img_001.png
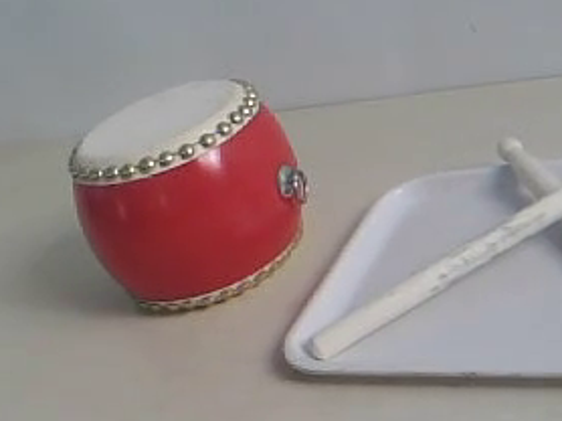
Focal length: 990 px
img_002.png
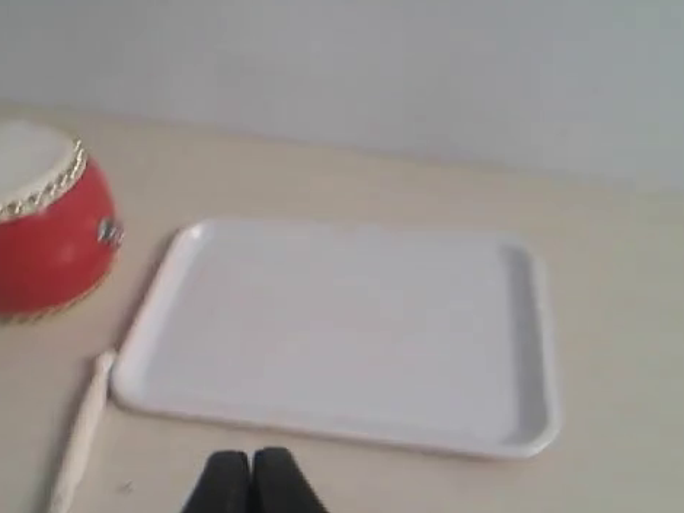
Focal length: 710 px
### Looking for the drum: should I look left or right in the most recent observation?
Left

